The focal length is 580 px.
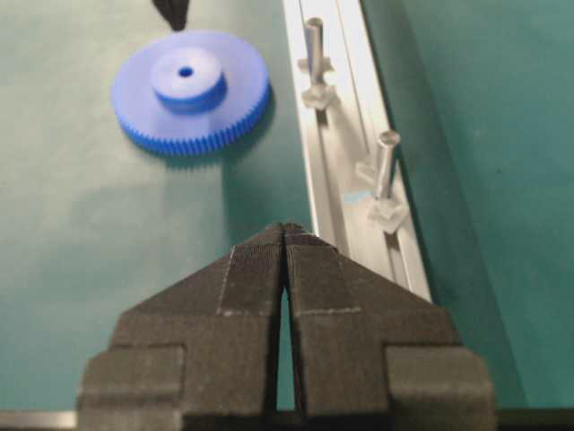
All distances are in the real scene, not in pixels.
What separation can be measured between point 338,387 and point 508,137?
379mm

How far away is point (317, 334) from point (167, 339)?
0.023 metres

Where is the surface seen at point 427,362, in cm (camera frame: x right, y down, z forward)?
(2.0, 1.9, 8.0)

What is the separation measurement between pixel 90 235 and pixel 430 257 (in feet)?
0.744

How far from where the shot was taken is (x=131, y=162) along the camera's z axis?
43.0cm

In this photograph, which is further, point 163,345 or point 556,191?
point 556,191

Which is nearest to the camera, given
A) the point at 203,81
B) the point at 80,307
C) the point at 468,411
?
the point at 468,411

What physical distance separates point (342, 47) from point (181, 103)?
13.3cm

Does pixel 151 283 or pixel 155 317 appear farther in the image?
pixel 151 283

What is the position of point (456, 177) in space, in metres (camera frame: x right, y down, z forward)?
(0.119, -0.032, 0.401)

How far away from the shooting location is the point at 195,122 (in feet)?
1.399

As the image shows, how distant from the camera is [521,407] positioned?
0.315 meters

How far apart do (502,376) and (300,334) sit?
0.269 m

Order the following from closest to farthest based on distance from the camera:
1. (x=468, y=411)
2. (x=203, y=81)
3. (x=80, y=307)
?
(x=468, y=411) < (x=80, y=307) < (x=203, y=81)

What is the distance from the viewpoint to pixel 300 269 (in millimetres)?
117

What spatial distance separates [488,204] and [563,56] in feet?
0.533

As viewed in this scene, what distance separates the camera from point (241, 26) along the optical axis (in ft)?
1.654

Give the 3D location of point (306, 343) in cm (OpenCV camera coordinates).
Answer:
(0.4, 1.9, 9.1)

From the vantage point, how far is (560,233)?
1.220 ft

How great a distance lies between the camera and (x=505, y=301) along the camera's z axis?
13.74 inches

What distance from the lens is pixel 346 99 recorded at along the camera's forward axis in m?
0.423

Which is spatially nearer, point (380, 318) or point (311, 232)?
point (380, 318)

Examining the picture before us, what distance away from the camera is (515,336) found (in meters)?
0.337
